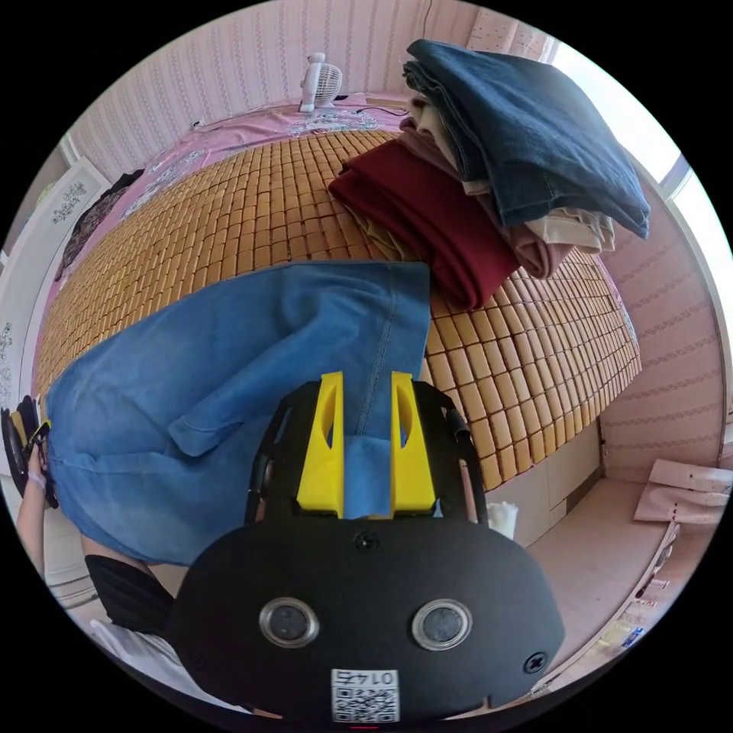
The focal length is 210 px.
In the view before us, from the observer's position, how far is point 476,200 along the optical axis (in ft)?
0.67

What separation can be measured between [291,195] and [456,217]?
33.4 cm

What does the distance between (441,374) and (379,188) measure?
0.26m

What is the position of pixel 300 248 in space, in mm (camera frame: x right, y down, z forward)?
(-106, -195, 288)

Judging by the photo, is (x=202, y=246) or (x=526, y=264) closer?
(x=526, y=264)

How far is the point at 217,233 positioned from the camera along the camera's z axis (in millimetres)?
298

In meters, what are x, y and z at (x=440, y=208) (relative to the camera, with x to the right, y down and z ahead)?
(0.088, -0.205, 0.208)

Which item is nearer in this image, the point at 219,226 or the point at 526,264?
the point at 526,264

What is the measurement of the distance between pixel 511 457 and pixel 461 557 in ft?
0.90

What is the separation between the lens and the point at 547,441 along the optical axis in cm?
24.8

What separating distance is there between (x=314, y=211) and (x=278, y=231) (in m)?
0.08

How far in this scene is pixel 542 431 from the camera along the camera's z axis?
25.1cm

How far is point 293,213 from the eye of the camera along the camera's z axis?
12.31 inches

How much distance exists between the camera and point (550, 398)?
0.26m

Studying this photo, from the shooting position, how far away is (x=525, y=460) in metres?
0.24

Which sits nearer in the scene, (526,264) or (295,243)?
(526,264)

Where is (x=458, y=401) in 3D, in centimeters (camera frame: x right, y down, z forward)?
(11.2, 3.2, 25.5)

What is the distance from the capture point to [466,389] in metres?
0.26

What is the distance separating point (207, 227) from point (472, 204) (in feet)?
1.59

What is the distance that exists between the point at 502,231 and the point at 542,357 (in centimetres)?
20.0

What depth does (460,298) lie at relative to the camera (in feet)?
0.84
